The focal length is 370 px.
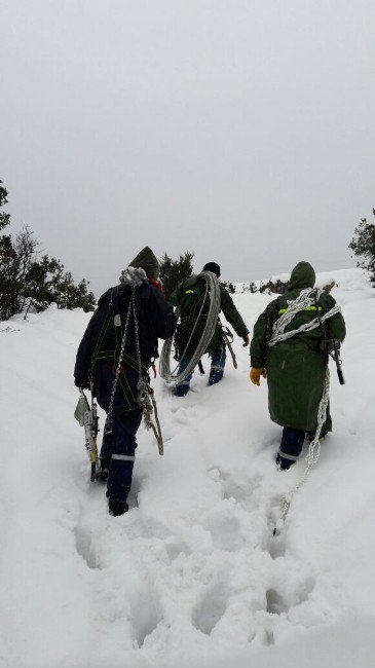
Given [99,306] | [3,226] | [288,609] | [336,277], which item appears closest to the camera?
[288,609]

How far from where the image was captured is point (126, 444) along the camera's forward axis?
2.76 metres

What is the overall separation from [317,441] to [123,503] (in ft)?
5.30

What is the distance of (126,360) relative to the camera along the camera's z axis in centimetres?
288

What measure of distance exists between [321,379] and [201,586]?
1.76 metres

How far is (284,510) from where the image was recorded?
8.20 feet

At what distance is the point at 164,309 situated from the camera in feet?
9.42

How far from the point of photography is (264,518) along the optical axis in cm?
247

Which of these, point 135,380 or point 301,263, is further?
point 301,263

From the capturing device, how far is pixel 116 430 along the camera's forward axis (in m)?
2.78

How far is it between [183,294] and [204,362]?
7.64 ft

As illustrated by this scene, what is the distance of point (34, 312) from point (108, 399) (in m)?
10.0

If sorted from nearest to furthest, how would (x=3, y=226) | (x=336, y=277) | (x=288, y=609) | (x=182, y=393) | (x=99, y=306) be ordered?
(x=288, y=609) < (x=99, y=306) < (x=182, y=393) < (x=3, y=226) < (x=336, y=277)

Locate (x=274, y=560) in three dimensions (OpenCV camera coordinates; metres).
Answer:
(0.51, 1.31, 2.13)

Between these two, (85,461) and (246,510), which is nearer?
(246,510)

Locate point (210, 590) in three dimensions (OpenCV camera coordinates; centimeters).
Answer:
(12, 136, 195)

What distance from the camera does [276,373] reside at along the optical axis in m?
3.05

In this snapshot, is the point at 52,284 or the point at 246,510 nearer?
the point at 246,510

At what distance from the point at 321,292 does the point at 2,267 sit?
1081cm

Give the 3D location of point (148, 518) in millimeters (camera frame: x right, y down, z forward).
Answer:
(-268, 1264, 2518)

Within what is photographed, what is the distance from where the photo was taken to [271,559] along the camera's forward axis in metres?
2.13

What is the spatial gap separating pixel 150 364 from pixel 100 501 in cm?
111

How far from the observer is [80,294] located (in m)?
16.3
